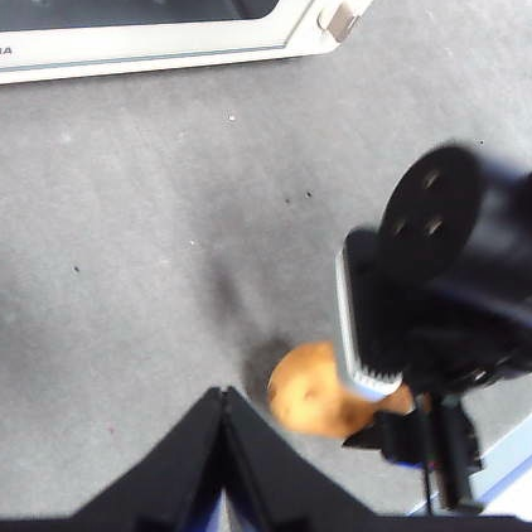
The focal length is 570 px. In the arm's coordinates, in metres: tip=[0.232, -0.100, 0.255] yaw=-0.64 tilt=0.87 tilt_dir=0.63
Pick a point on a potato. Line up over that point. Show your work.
Potato: pixel (309, 388)
Where the gripper would land: (78, 524)
Gap right in the picture ≈ 0.128 m
Gap up in the picture ≈ 0.078 m
Picture right, in the arm's axes = (cos(yaw), sin(yaw)) = (cos(-0.64), sin(-0.64)) = (0.802, -0.597)
Picture up, in the arm's axes = (-sin(yaw), cos(yaw)) = (0.597, 0.802)
Move = gap right × picture right + gap up × picture up = 0.128 × (0.802, -0.597) + 0.078 × (0.597, 0.802) = (0.149, -0.014) m
Goal = tip + move = (0.232, -0.100) + (0.149, -0.014) = (0.381, -0.114) m
Length of the move = √(0.149² + (-0.014)²) = 0.150 m
Lined up already (within 0.02 m)? 0.150 ≥ 0.02, so no
